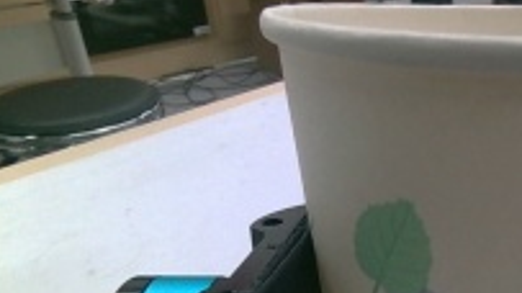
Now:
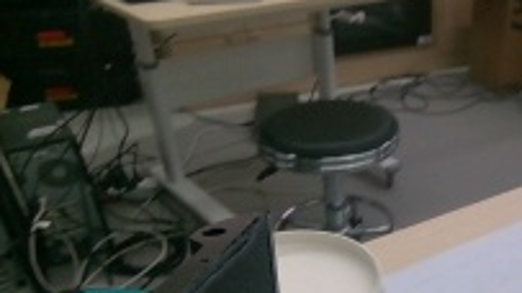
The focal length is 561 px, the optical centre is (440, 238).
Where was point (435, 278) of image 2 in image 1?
[135, 157]
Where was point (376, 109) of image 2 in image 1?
[131, 81]
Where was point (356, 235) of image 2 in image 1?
hidden
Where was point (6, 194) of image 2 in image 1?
out of view
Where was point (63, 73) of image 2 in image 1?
out of view
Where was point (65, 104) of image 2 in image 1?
out of view
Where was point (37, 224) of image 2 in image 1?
out of view
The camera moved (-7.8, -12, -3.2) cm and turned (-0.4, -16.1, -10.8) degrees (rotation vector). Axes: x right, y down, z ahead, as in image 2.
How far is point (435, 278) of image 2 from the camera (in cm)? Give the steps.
Same point in image 1: (135, 157)
Lens distortion: small
Corrected for the turn = (135, 157) rotated by (0.4, 16.1, 10.8) degrees = (333, 125)
Disparity in y = 125 - 278 = -153 px
Pixels from centre = 125 - 238 = -113 px
Depth = (focal length * move down - pixels from centre * move ahead) / disparity = (561 * (-12) - (-113) * (-3.2)) / (-153) = (-6732 - 361.6) / (-153) = -7093.6 / (-153) = 46.4 cm
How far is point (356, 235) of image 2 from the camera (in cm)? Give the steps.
Same point in image 1: hidden, so can't triangulate
Depth by eye ≈ 147.0 cm
